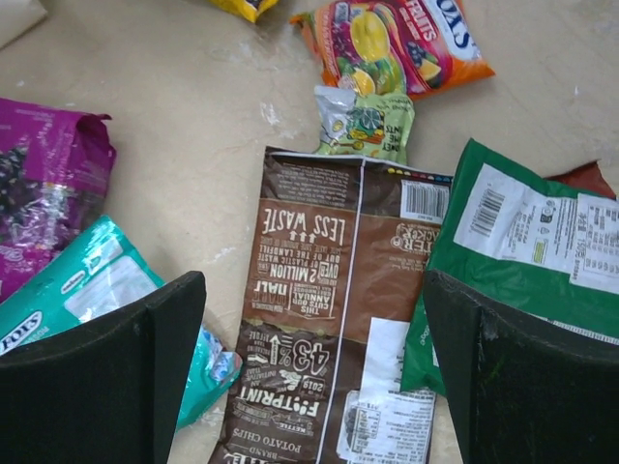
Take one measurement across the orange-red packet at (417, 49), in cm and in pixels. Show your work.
Physical size ≈ 14.4 cm
Edges: (310, 49), (478, 49)
Apparent size = 478 − 310 = 168 px
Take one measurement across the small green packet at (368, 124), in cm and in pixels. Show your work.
Physical size ≈ 7.5 cm
Edges: (321, 118), (411, 130)
Apparent size = √((411 − 321)² + (130 − 118)²) = 91 px
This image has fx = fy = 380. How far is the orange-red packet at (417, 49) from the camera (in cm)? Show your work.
Distance from the camera = focal length × physical size ÷ apparent size = 380 × 14.4 ÷ 168 = 32.6 cm
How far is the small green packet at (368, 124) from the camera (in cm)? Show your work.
Distance from the camera = focal length × physical size ÷ apparent size = 380 × 7.5 ÷ 91 = 31.3 cm
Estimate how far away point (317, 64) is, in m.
0.353
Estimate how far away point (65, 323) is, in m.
0.275
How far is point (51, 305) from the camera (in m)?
0.273
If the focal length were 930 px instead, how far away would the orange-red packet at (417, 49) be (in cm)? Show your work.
Distance from the camera = focal length × physical size ÷ apparent size = 930 × 14.4 ÷ 168 = 79.7 cm
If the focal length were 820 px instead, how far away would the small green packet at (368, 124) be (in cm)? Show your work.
Distance from the camera = focal length × physical size ÷ apparent size = 820 × 7.5 ÷ 91 = 67.6 cm
